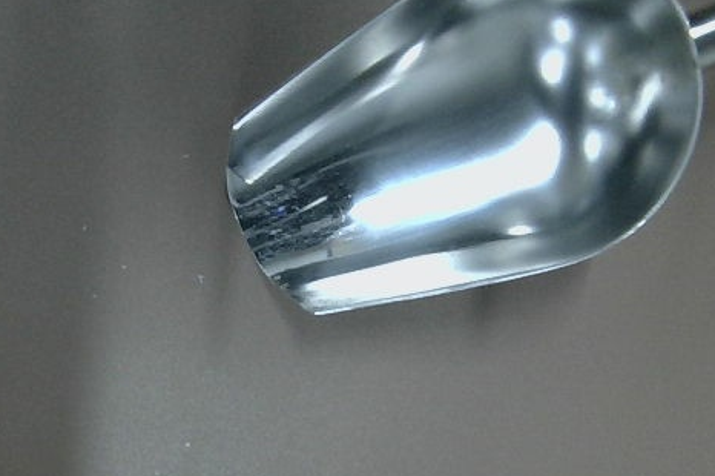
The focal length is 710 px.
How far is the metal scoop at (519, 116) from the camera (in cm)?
21.8
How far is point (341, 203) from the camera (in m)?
0.235
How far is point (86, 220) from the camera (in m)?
0.248
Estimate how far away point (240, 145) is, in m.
0.235
